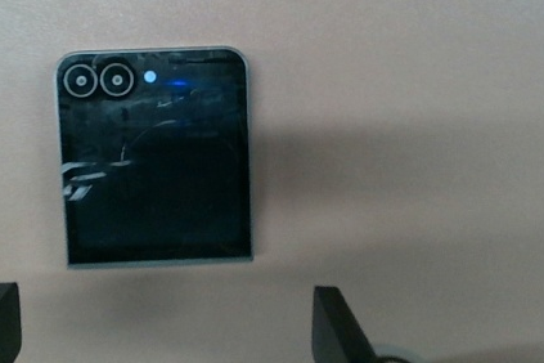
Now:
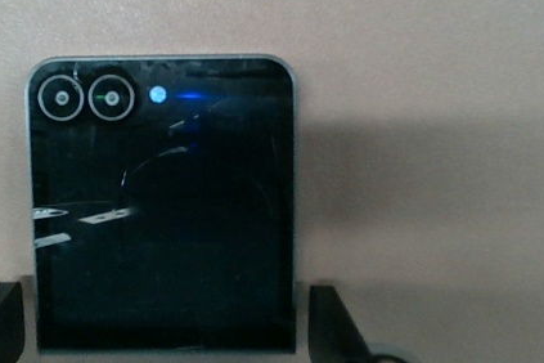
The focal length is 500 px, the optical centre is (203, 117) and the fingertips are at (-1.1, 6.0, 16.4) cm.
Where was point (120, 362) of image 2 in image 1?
[127, 278]
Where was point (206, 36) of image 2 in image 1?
[183, 34]
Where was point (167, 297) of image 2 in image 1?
[160, 226]
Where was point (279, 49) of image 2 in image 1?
[237, 42]
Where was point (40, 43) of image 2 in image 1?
[59, 41]
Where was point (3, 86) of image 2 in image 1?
[32, 75]
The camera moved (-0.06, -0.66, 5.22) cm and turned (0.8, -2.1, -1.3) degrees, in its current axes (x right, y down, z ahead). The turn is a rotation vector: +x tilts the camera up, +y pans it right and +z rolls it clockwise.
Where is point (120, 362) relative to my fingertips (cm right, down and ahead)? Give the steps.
Match in image 1: (127, 278)
Lens distortion: small
With the camera's turn undone = (127, 278) rotated by (-0.8, 2.1, 1.3) degrees = (142, 283)
Shift in y = 283 - 362 = -79 px
Pixels from centre = 283 - 117 = 166 px
Depth = (focal length * move down - pixels from centre * move ahead) / shift = (500 * (-0.66) - 166 * 5.22) / (-79) = (-330 - 866.52) / (-79) = -1196.52 / (-79) = 15.1 cm
Right of the camera = (x - centre x) * depth / focal length = (120 - 203) * 15.1 / 500 = -2.5 cm
Down from the camera = (y - centre y) * depth / focal length = (362 - 117) * 15.1 / 500 = 7.4 cm
Offset = (right, down, depth) - fingertips = (-2.5, 7.4, 15.1) - (-1.1, 6.0, 16.4) = (-1.4, 1.4, -1.3) cm
Between the fingers? maybe
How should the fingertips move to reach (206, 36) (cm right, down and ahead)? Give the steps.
Match in image 1: (183, 34)
Lens distortion: small
With the camera's turn undone = (183, 34) rotated by (-0.8, 2.1, 1.3) degrees = (203, 41)
Shift in y = 41 - 36 = 5 px, too small to triangulate
Depth by eye ≈ 14.4 cm
Right of the camera = (x - centre x) * depth / focal length = (206 - 203) * 14.4 / 500 = 0.1 cm
Down from the camera = (y - centre y) * depth / focal length = (36 - 117) * 14.4 / 500 = -2.3 cm
Offset = (right, down, depth) - fingertips = (0.1, -2.3, 14.4) - (-1.1, 6.0, 16.4) = (1.2, -8.3, -2.0) cm
Between the fingers? no
